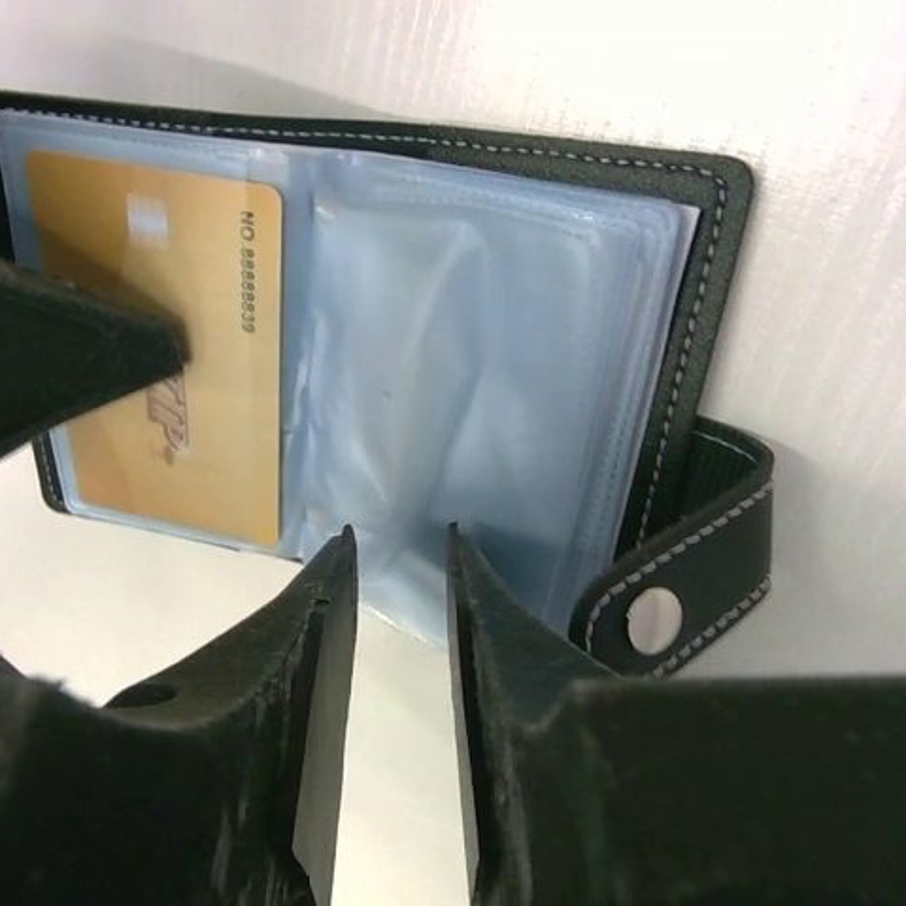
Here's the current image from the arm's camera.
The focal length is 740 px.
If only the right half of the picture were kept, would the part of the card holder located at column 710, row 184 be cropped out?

no

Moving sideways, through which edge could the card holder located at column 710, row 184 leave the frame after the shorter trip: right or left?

right

